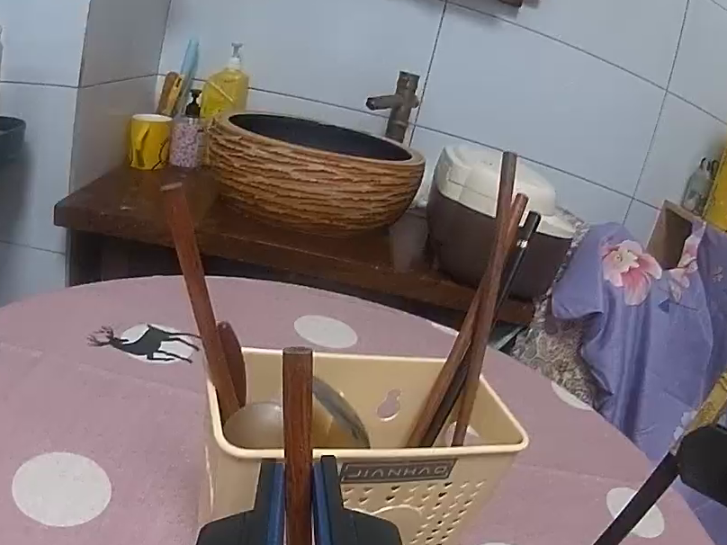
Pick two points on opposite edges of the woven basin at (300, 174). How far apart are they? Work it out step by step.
Actual span ≈ 34.6 cm
Opposite edges: (208, 154), (414, 195)
Apparent span = √((414 - 208)² + (195 - 154)²) = 210 px
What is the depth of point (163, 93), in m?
1.10
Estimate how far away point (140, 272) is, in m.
0.89
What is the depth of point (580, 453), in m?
0.50
